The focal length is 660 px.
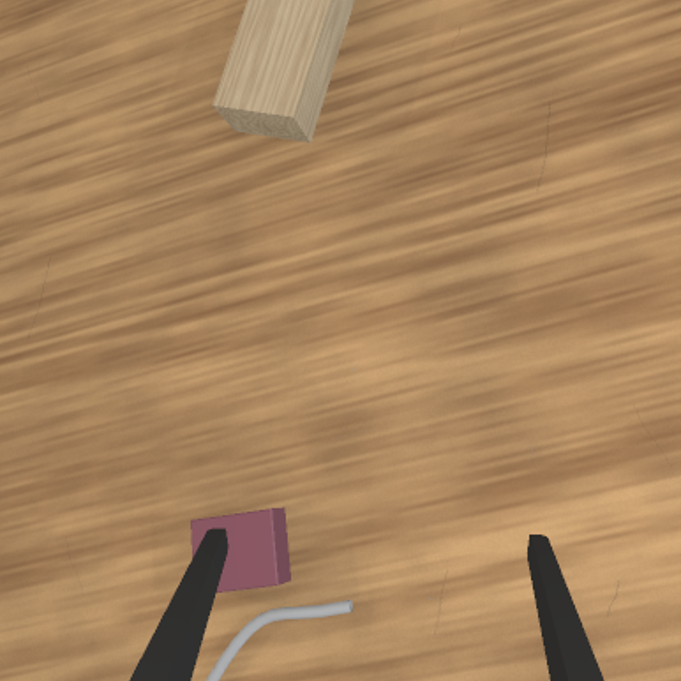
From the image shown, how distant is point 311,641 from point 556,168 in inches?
9.21

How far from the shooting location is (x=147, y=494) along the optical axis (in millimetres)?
317

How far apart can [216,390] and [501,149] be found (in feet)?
0.58

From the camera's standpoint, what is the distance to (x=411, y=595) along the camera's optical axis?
272 mm

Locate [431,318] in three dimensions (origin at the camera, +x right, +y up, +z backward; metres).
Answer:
(0.041, 0.010, -0.295)

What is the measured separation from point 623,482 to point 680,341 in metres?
0.06

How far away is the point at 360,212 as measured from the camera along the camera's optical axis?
31.7 cm

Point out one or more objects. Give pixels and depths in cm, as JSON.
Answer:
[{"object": "block", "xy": [249, 547], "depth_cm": 28.1}]

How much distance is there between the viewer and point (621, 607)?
0.25 m

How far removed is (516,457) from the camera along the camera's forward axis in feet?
0.89

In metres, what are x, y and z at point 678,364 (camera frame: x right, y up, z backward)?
(0.139, -0.010, -0.260)

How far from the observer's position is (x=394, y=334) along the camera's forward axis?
11.76 inches

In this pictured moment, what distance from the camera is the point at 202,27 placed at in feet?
1.21

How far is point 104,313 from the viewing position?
34.6 cm
